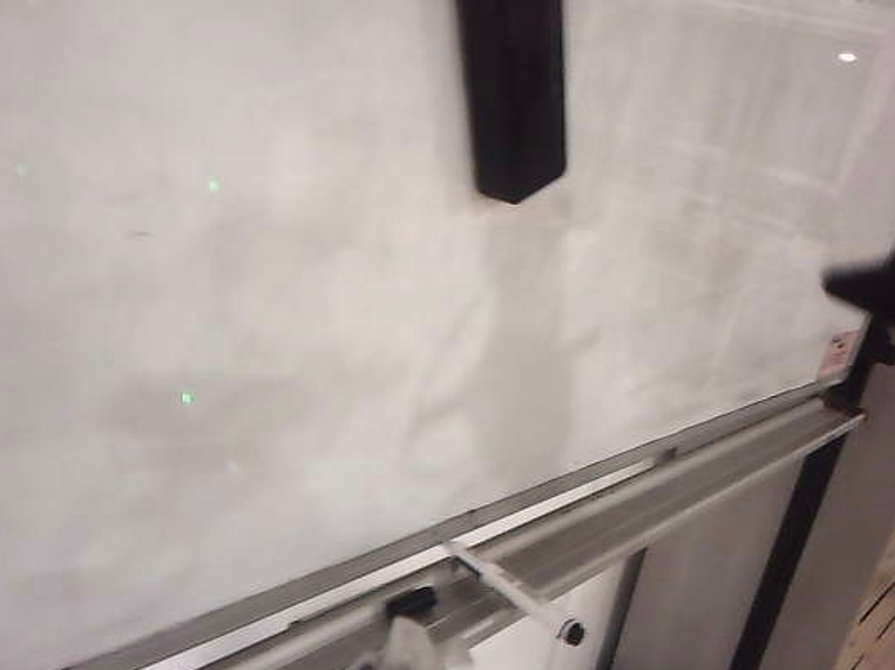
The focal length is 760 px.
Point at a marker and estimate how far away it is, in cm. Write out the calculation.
Pixel: (538, 608)
Edges: (445, 544), (581, 639)
Size in pixels = sqrt((581 - 445)^2 + (639 - 544)^2) = 166 px
Physical size: about 11.5 cm
Distance from the camera = focal length * physical size / size in pixels = 760 * 11.5 / 166 = 52.7 cm
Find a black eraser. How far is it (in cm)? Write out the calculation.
Pixel: (415, 603)
Edges: (385, 612), (435, 595)
Size in pixels = sqrt((435 - 385)^2 + (612 - 595)^2) = 53 px
Physical size: about 3.6 cm
Distance from the camera = focal length * physical size / size in pixels = 760 * 3.6 / 53 = 51.6 cm
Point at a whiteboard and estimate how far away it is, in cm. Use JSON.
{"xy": [230, 337], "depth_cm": 35.5}
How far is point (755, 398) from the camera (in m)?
0.91
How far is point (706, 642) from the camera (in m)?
1.47
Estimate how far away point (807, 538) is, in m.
1.26
